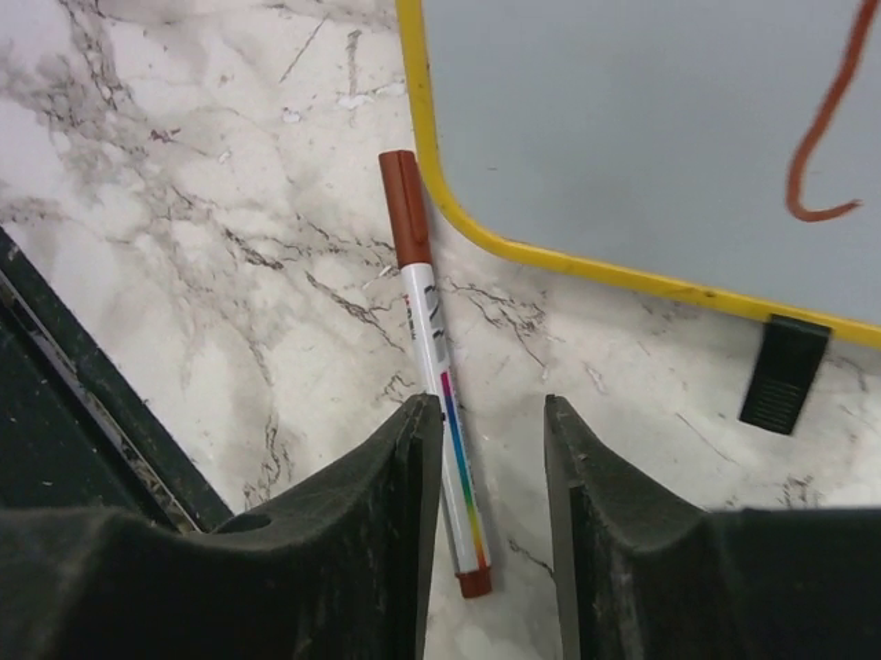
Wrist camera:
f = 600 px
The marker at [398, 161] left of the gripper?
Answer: yes
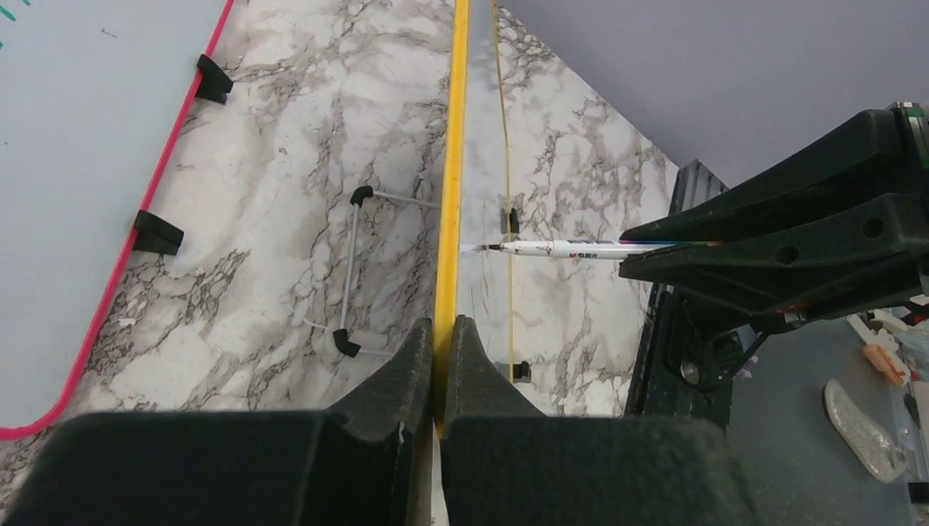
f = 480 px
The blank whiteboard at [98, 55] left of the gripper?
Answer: yes
